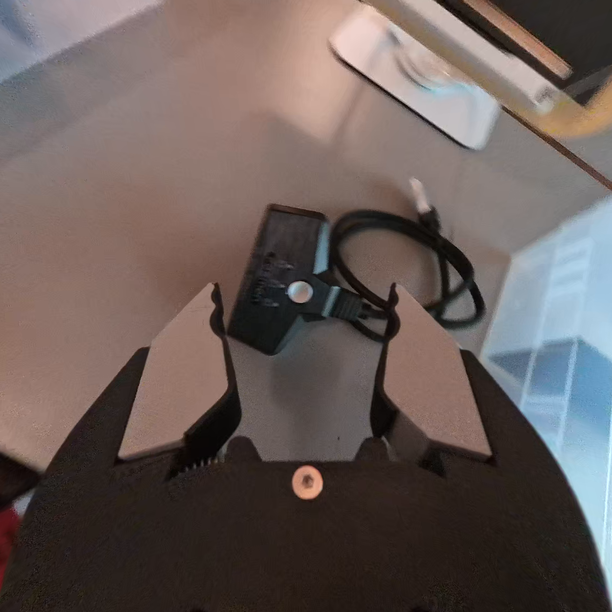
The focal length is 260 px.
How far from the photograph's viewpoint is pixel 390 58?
12.88 inches

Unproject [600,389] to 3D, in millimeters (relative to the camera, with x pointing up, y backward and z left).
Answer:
(-44, -137, -156)

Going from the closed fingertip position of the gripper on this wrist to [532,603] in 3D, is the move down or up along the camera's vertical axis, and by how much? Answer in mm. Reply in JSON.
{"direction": "down", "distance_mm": 57}

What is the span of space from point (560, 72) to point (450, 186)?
109 millimetres

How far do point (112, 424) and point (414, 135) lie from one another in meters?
0.376

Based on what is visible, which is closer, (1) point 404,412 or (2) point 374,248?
(1) point 404,412

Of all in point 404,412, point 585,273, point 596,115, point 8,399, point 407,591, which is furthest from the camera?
point 596,115

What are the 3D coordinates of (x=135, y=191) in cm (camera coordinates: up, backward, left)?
(8.9, -19.9, 13.2)

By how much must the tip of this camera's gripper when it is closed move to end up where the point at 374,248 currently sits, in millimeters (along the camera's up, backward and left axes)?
(40, -90, -65)

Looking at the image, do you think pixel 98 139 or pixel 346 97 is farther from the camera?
pixel 346 97

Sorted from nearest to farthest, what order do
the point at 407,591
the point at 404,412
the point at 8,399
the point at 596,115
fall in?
1. the point at 407,591
2. the point at 404,412
3. the point at 8,399
4. the point at 596,115

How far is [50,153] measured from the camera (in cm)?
19.0

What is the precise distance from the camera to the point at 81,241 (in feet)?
0.588

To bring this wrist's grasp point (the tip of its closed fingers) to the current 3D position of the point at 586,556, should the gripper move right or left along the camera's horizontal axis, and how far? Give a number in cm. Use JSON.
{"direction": "right", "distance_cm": 4.9}

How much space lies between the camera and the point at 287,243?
6.37 inches

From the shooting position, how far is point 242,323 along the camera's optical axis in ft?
0.551

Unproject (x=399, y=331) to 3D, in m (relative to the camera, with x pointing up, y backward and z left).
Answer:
(-0.009, -0.095, -0.035)

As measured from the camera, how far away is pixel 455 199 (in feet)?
0.953

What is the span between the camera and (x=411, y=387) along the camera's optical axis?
0.074 meters

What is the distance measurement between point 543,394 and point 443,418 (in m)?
0.153

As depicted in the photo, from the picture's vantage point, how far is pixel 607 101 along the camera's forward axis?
0.705 feet

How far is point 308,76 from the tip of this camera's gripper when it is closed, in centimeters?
27.4

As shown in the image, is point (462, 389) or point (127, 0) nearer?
point (462, 389)

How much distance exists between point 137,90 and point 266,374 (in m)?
0.269

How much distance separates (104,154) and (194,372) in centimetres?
22.3

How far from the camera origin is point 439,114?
321mm

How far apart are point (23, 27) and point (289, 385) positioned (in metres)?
0.337
